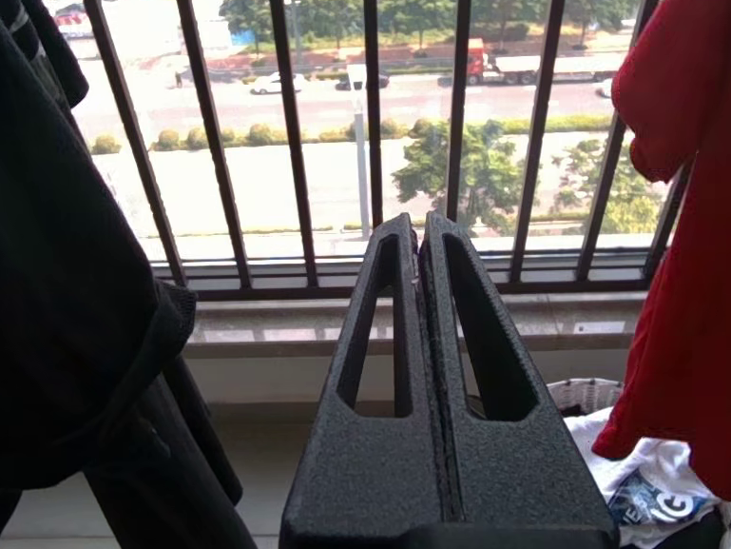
Guess how far the point at (221, 39) is from the lens. Measure in m. A rough figure will do. Leave out the unit.
0.94
Please tell me the depth of the point at (219, 30) as seen from the camera. Measure in m. A rough figure will do. Leave out the unit.
0.93
How far back from the lens is the point at (254, 45) (m)? A rough figure will do. Leave out the unit.
0.94
How far into the scene is the point at (62, 500), counting from the camera (m)? A rough figure will do. Leave out the unit.
1.30
Camera-wise, the point at (432, 49) or the point at (298, 351), which is closer?
point at (432, 49)
Say the depth of the point at (229, 146). Measure in m. A rough figure will do. Leave out the unit.
1.07
Kindly provide the distance between the point at (298, 351) and the point at (229, 146). Measure in m. A rough figure will do. Leave out the unit.
0.42
